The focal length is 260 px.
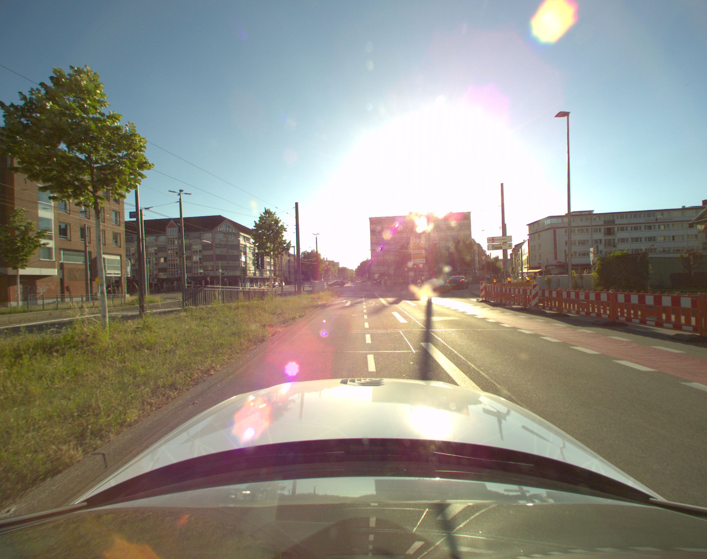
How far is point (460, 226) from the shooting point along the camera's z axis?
7554cm

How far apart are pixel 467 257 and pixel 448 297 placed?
5230cm

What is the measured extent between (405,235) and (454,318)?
69.5 m

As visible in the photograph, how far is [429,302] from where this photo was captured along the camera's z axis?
17059 mm

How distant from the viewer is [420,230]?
253 feet

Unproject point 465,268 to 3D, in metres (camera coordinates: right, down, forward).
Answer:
(30.48, -2.73, 75.43)

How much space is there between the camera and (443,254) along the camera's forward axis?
69825mm

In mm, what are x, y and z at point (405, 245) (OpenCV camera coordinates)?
(13789, -9379, 77189)

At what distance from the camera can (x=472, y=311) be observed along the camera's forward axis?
12.2 m

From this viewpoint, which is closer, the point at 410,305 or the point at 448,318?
the point at 448,318

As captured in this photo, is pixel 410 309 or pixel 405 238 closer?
pixel 410 309

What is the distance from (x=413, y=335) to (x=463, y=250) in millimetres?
67619

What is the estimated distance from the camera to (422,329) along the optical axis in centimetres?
783

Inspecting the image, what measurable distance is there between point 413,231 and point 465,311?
2670 inches

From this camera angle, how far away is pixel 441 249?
76.4 meters

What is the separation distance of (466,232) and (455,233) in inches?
111

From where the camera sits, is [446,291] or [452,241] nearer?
[446,291]

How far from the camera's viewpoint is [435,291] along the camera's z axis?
2671 centimetres

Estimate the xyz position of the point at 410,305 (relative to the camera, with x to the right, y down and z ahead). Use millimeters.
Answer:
(2893, 1535, 14776)

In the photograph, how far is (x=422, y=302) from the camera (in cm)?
1738

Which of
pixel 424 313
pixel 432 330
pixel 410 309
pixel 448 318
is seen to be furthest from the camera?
pixel 410 309

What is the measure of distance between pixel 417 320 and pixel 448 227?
237 ft

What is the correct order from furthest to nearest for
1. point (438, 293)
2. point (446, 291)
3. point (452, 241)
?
point (452, 241)
point (446, 291)
point (438, 293)
